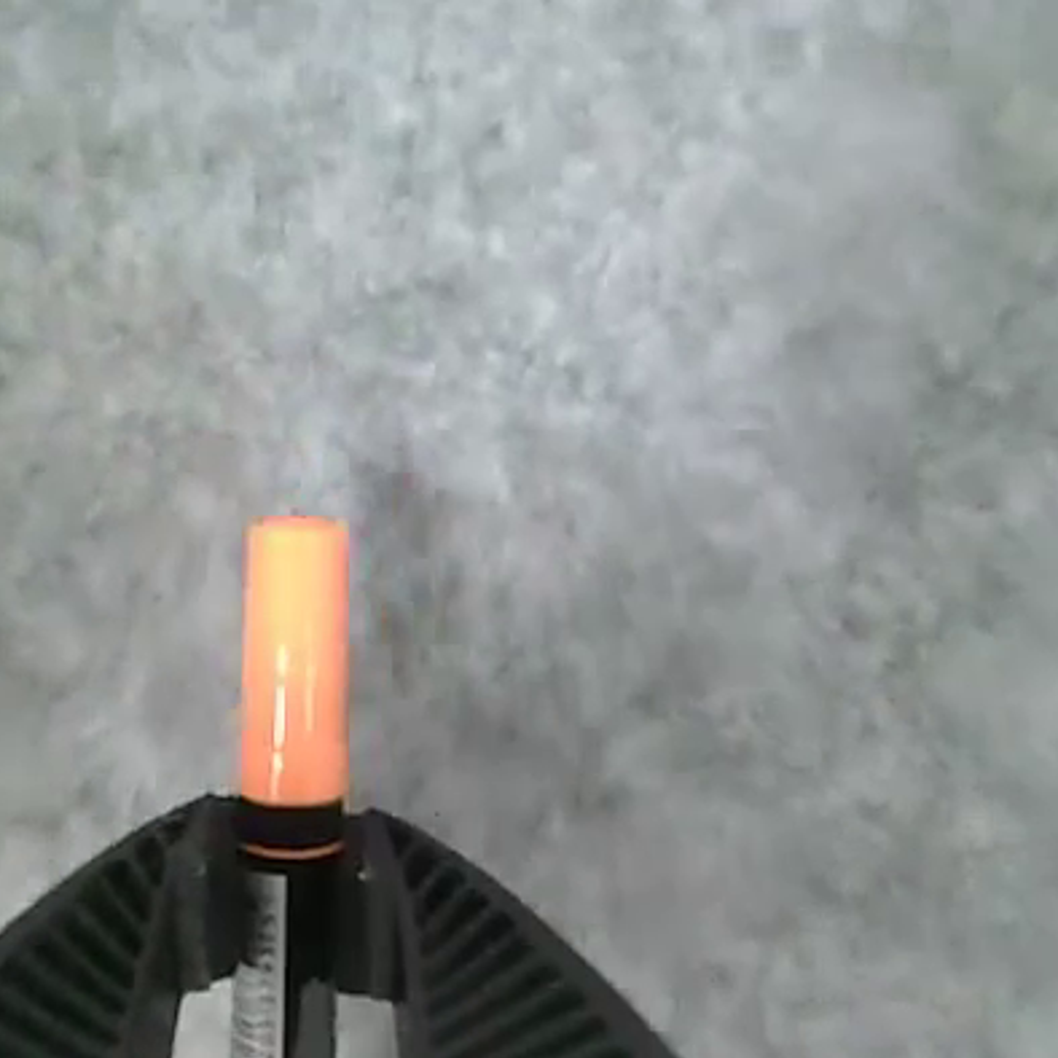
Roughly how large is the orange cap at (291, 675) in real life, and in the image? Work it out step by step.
Real span ≈ 2.7 cm
Edge pixels: (291, 516), (291, 806)
Apparent span = 806 − 516 = 290 px
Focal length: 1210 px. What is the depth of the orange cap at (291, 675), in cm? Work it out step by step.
Depth = focal length × real span / apparent span = 1210 × 2.7 / 290 = 11.3 cm
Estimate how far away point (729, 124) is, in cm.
13.1
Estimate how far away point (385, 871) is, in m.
0.113
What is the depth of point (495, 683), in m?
0.141
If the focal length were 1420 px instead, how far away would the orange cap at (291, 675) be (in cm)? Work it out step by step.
Depth = focal length × real span / apparent span = 1420 × 2.7 / 290 = 13.2 cm
